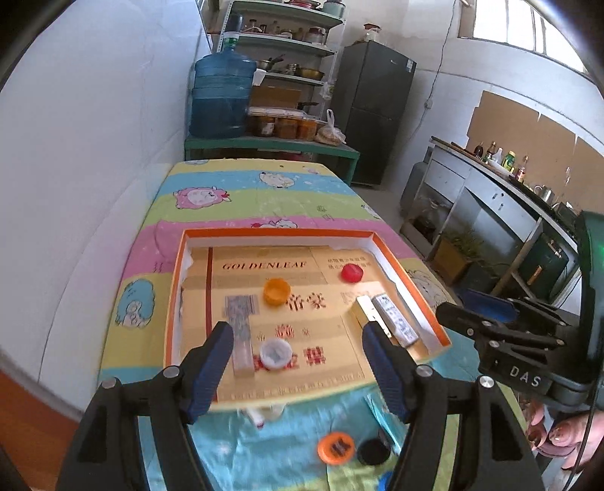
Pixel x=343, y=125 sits 1.76 m from the camera.
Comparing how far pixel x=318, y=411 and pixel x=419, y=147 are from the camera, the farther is pixel x=419, y=147.
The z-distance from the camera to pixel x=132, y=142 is 0.26 m.
